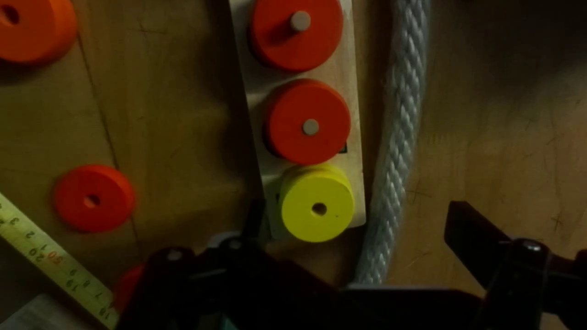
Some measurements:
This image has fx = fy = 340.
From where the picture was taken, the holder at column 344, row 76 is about 16 centimetres away.
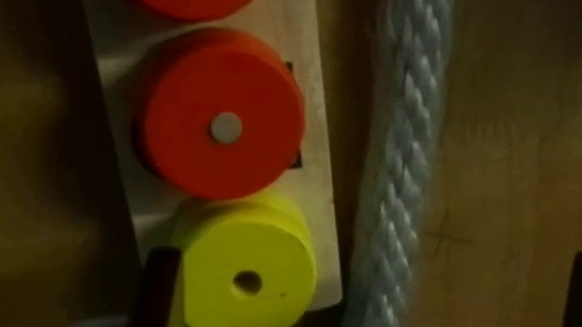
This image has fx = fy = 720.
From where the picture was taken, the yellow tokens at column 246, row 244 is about 17 centimetres away.
